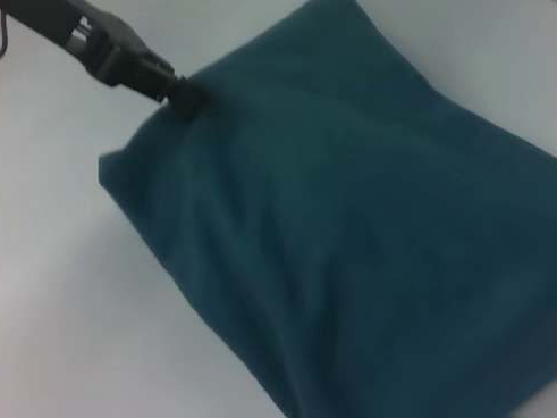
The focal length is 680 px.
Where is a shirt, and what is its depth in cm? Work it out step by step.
Pixel: (396, 237)
Edge pixels: (234, 352), (496, 126)
Apparent size = √((496 - 234)² + (352 - 126)²) = 346 px
Actual size ≈ 21.2 cm
Depth = focal length × actual size / apparent size = 680 × 21.2 / 346 = 41.7 cm
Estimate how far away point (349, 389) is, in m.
0.36
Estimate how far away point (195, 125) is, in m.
0.49
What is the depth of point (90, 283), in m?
0.44
